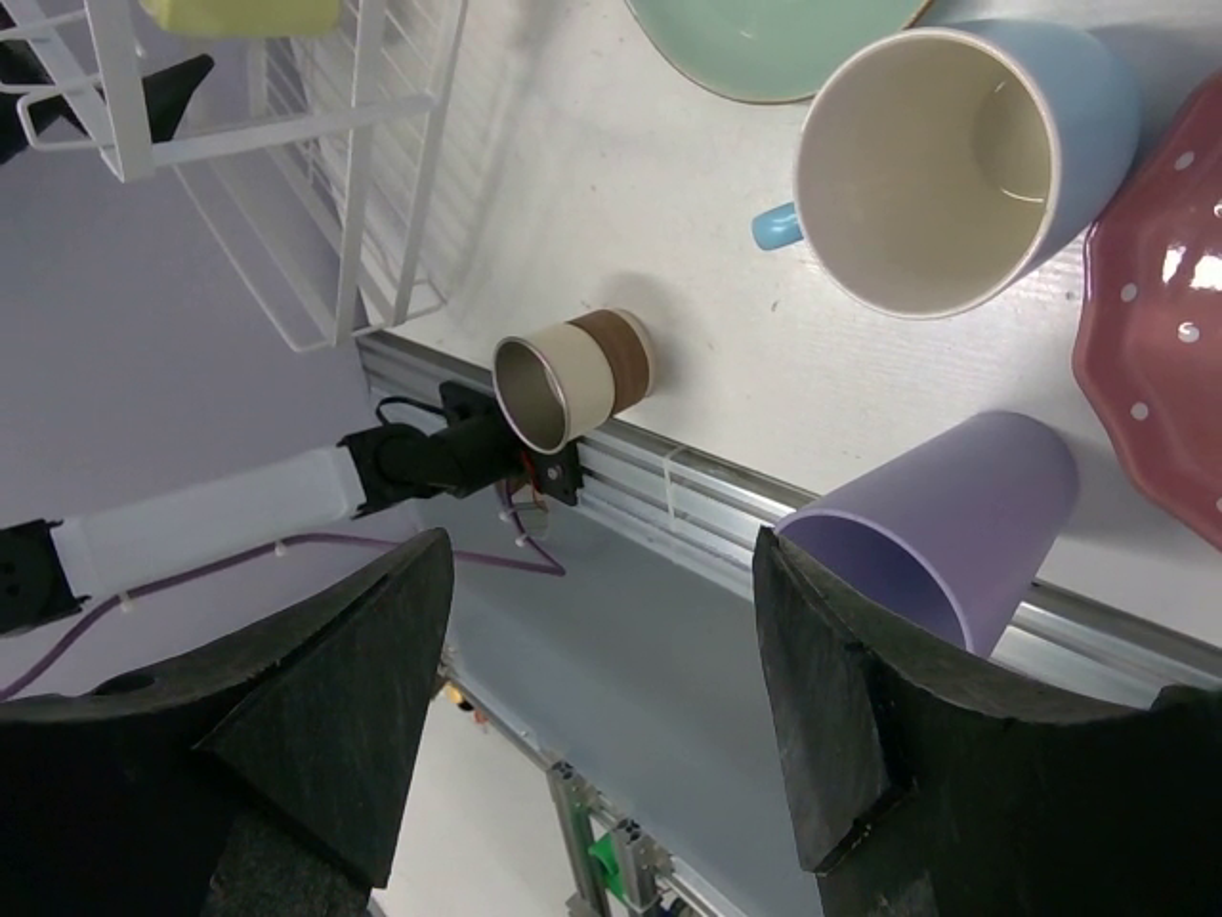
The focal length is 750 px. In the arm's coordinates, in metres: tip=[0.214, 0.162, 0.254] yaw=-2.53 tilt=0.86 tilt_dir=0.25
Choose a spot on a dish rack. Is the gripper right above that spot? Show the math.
Dish rack: at (281, 138)
Spot straight below the gripper: (1088, 258)
Gap right in the image ≈ -0.351 m
Gap up in the image ≈ 0.015 m
Image right, in the arm's axes = (cos(yaw), sin(yaw)) = (cos(-2.53), sin(-2.53)) = (-0.819, -0.574)
Image up, in the arm's axes = (-sin(yaw), cos(yaw)) = (0.574, -0.819)
Move = gap right * image right + gap up * image up = -0.351 * (-0.819, -0.574) + 0.015 * (0.574, -0.819) = (0.296, 0.189) m
Target = tip + move = (0.214, 0.162) + (0.296, 0.189) = (0.510, 0.351) m
Length of the move = sqrt(0.296^2 + 0.189^2) = 0.351 m
Lined up (within 0.02 m)? 0.351 >= 0.02, so no
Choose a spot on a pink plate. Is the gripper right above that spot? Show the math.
Pink plate: at (1148, 354)
Spot straight below the gripper: (1088, 258)
Gap right in the image ≈ 0.033 m
Gap up in the image ≈ -0.027 m
Image right, in the arm's axes = (cos(yaw), sin(yaw)) = (cos(-2.53), sin(-2.53)) = (-0.819, -0.574)
Image up, in the arm's axes = (-sin(yaw), cos(yaw)) = (0.574, -0.819)
Move = gap right * image right + gap up * image up = 0.033 * (-0.819, -0.574) + (-0.027) * (0.574, -0.819) = (-0.043, 0.003) m
Target = tip + move = (0.214, 0.162) + (-0.043, 0.003) = (0.171, 0.165) m
Length of the move = sqrt((-0.043)^2 + 0.003^2) = 0.043 m
Lined up (within 0.02 m)? 0.043 >= 0.02, so no
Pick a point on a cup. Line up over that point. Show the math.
Cup: at (566, 377)
Spot straight below the gripper: (1088, 258)
Gap right in the image ≈ -0.230 m
Gap up in the image ≈ -0.115 m
Image right, in the arm's axes = (cos(yaw), sin(yaw)) = (cos(-2.53), sin(-2.53)) = (-0.819, -0.574)
Image up, in the arm's axes = (-sin(yaw), cos(yaw)) = (0.574, -0.819)
Move = gap right * image right + gap up * image up = -0.230 * (-0.819, -0.574) + (-0.115) * (0.574, -0.819) = (0.122, 0.226) m
Target = tip + move = (0.214, 0.162) + (0.122, 0.226) = (0.336, 0.388) m
Length of the move = sqrt(0.122^2 + 0.226^2) = 0.257 m
Already lined up (within 0.02 m)? 0.257 >= 0.02, so no
